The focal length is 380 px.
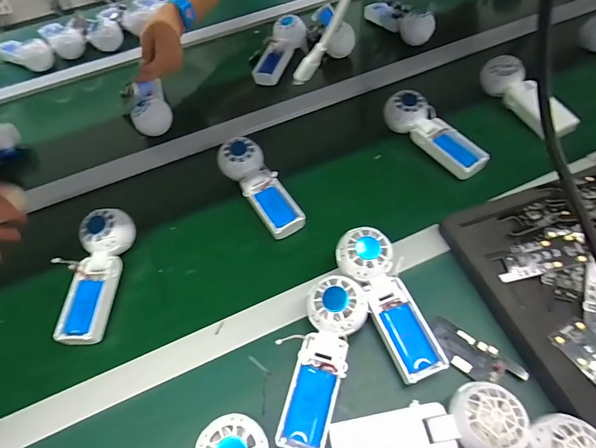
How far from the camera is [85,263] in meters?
0.486

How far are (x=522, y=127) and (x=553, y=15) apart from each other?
0.434 metres

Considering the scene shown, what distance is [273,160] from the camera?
781 mm

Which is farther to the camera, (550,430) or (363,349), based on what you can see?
(363,349)

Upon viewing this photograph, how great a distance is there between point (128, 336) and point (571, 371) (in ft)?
1.606

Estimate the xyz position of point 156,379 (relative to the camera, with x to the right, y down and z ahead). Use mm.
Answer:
(-159, 173, 421)

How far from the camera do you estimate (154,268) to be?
506mm

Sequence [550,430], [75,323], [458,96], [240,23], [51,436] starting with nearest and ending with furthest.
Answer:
[550,430] < [51,436] < [75,323] < [458,96] < [240,23]

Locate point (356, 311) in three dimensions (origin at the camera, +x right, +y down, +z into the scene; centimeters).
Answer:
(6.1, 9.0, 39.4)

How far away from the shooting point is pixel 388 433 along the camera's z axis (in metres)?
0.361

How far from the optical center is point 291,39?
0.751m

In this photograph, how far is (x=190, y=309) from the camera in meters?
0.483

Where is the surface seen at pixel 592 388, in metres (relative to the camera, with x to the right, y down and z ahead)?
(0.287, 0.160, 0.374)

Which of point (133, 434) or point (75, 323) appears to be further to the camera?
point (75, 323)

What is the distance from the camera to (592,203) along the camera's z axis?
45.4cm

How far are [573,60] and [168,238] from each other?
79.1cm

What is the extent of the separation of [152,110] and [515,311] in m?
0.599

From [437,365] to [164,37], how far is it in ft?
2.147

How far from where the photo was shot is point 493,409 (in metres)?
0.329

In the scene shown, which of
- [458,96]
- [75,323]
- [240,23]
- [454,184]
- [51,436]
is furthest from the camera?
[240,23]

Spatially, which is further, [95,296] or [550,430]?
[95,296]

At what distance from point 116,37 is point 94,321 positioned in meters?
0.646

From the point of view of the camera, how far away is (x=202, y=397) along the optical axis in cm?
41.1
